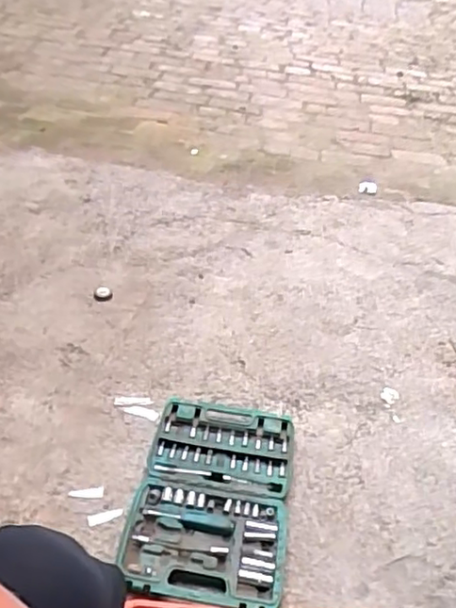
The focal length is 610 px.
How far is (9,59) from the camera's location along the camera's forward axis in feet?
8.618

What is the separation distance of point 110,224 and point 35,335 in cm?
51.1

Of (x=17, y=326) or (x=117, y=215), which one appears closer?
(x=17, y=326)

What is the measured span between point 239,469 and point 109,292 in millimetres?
615

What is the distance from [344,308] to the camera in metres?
1.542

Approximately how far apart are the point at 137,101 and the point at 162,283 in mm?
1301

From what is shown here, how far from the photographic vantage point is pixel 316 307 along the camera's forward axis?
5.051 ft

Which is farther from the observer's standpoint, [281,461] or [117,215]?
[117,215]

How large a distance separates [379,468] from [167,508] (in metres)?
0.402

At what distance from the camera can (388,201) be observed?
211.2 cm

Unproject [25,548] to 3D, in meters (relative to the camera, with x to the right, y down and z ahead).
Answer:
(-0.159, 0.192, 0.482)

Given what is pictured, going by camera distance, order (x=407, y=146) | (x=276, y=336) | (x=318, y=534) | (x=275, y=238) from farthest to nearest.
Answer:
(x=407, y=146)
(x=275, y=238)
(x=276, y=336)
(x=318, y=534)

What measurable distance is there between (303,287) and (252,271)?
0.148m

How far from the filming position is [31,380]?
124.2 cm

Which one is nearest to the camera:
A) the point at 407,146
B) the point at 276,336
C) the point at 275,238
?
the point at 276,336

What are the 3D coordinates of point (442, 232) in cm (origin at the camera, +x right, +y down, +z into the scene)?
(67.3, -22.5, 192.8)

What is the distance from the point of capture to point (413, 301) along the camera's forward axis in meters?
1.598

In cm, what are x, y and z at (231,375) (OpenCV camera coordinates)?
(0.7, 15.2, 130.5)

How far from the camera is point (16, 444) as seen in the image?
110.8cm

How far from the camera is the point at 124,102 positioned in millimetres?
2572

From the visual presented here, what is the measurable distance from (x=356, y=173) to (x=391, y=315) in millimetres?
876

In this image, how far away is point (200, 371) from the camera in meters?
1.307

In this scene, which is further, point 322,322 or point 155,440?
point 322,322
